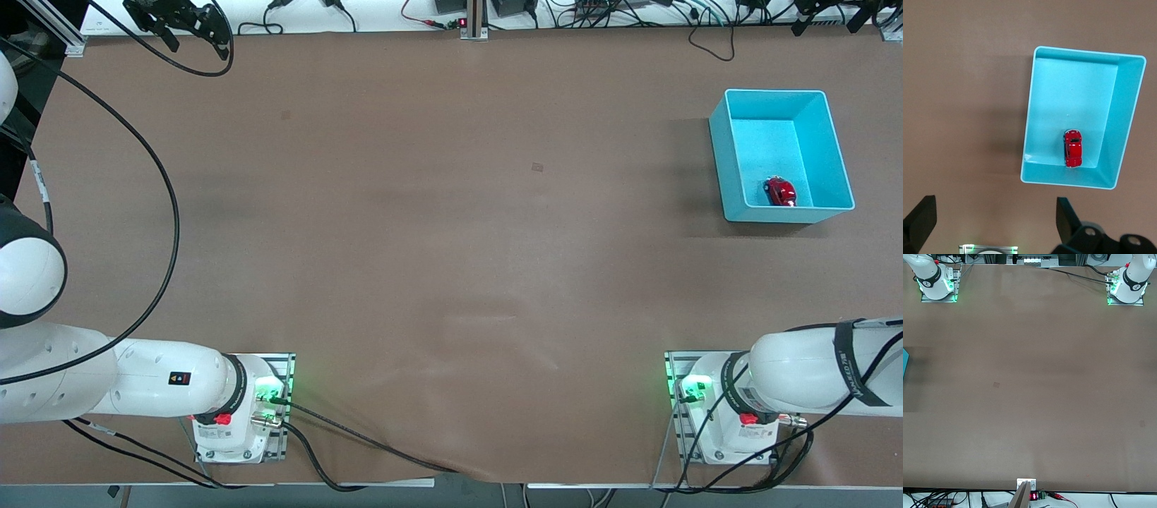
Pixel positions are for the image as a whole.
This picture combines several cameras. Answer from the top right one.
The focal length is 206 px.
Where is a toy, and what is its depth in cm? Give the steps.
Pixel: (1073, 148)
Edge pixels: (1072, 129), (1074, 167)
Span in pixels = √((1074 - 1072)² + (167 - 129)²) = 38 px
Real span ≈ 10.6 cm
Depth = focal length · real span / span in pixels = 206 · 10.6 / 38 = 57.5 cm
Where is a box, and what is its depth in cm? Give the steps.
Pixel: (1124, 116)
Edge pixels: (1027, 113), (1130, 124)
Span in pixels = √((1130 - 1027)² + (124 - 113)²) = 104 px
Real span ≈ 25.4 cm
Depth = focal length · real span / span in pixels = 206 · 25.4 / 104 = 50.3 cm
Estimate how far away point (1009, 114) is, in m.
0.570
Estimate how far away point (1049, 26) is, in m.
0.514
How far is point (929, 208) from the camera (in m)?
0.137
